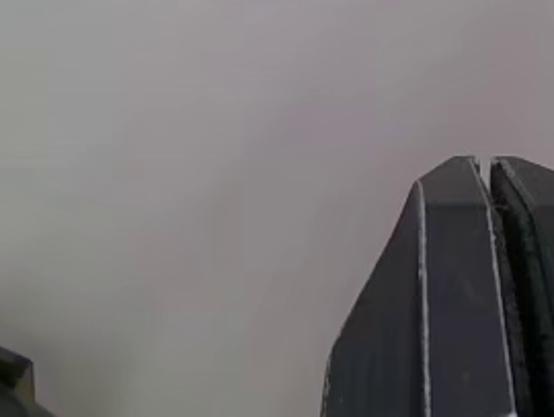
* **the point at x=442, y=370–the point at x=394, y=321 distance (centimetres):** 0.7
* **the point at x=468, y=257–the point at x=421, y=350 distance (centimetres):** 1.1
* **the point at x=460, y=300–the point at x=487, y=302 distance (centimetres):** 0.2
* **the point at x=442, y=370 camera depth (centimetres):** 6.1
